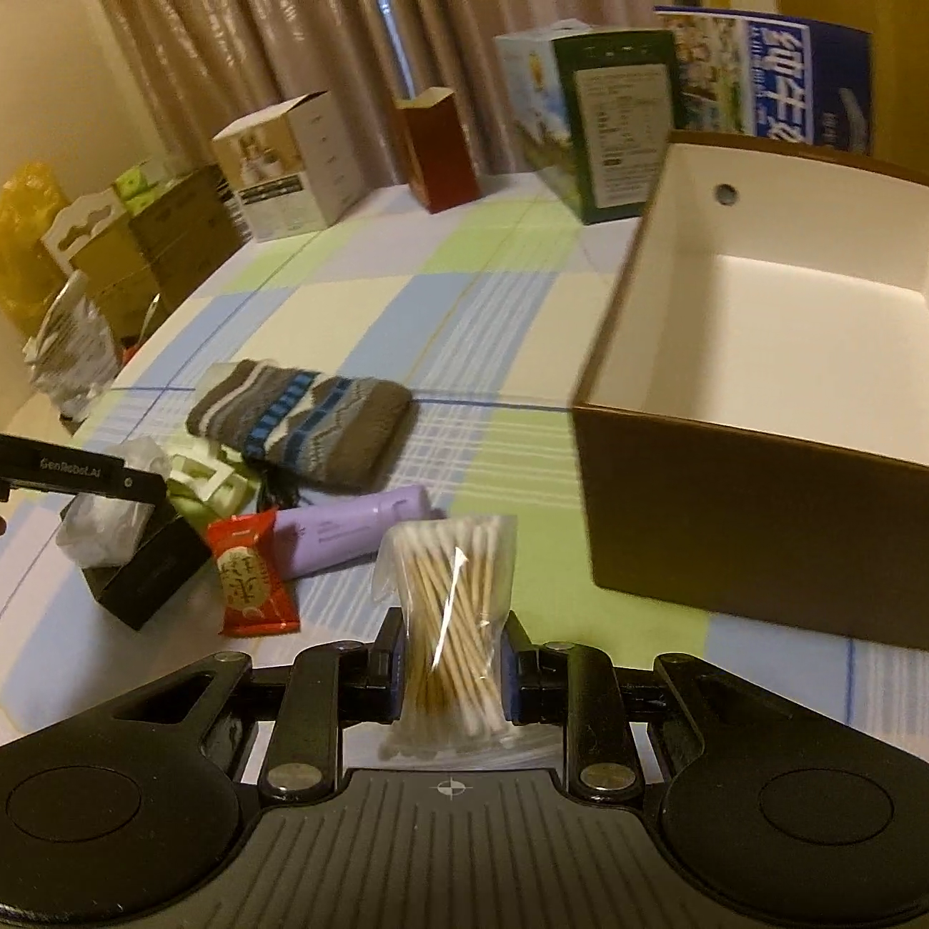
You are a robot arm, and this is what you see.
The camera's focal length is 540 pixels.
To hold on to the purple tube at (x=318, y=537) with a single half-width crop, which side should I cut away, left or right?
Right.
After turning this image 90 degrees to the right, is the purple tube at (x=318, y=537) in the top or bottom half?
Top.
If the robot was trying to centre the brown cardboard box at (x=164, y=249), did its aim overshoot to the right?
Yes.
